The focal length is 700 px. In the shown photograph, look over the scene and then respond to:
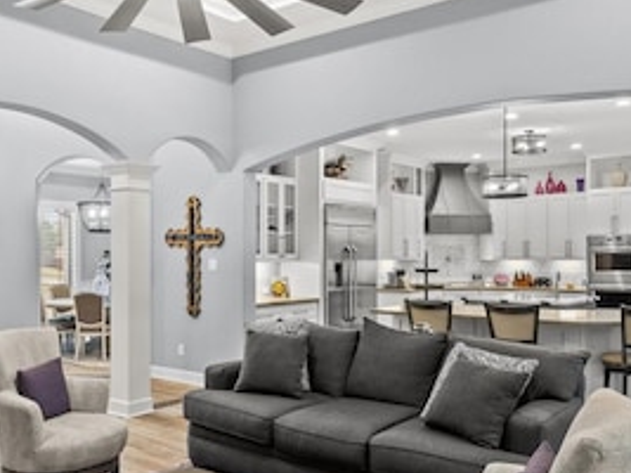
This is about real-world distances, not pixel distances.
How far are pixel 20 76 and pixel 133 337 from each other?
2.30 metres

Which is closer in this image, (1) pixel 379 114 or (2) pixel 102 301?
(1) pixel 379 114

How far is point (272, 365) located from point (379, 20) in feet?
9.98

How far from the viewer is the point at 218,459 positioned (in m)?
4.26

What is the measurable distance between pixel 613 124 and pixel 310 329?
594cm

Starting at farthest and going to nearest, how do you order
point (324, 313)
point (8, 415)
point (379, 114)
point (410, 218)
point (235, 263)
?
1. point (410, 218)
2. point (324, 313)
3. point (235, 263)
4. point (379, 114)
5. point (8, 415)

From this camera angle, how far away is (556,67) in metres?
4.94

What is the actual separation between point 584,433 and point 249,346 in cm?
281

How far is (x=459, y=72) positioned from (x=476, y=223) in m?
6.19

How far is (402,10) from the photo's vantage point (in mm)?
5662

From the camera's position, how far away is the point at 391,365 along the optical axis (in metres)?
4.22

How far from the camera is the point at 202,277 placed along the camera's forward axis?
7287 mm

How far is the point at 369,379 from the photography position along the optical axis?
4.28m

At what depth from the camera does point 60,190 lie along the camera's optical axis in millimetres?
11731

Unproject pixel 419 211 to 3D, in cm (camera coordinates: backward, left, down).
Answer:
(-1119, -160, -37)

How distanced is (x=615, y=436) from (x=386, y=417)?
2.00 meters

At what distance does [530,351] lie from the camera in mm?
3859

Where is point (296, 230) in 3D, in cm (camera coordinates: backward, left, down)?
(-861, 26, -6)

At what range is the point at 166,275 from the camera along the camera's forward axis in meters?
7.67

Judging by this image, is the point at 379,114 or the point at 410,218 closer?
the point at 379,114

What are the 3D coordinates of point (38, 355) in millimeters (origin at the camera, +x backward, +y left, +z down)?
(-4150, 1709, 738)

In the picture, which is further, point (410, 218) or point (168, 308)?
point (410, 218)

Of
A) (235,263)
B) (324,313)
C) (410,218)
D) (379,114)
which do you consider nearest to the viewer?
(379,114)
